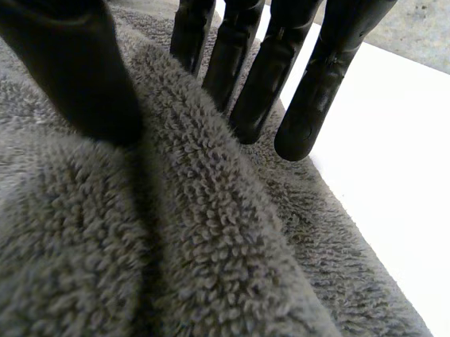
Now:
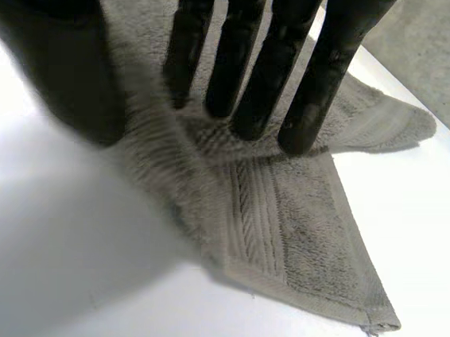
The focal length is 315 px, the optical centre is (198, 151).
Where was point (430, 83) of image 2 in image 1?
[378, 25]
